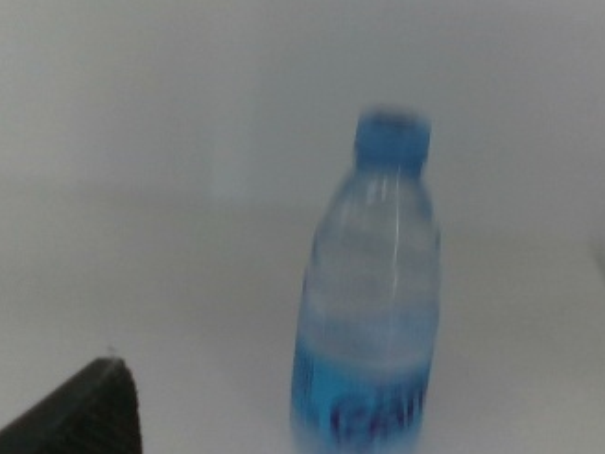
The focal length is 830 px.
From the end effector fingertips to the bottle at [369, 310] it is 23.8 cm.
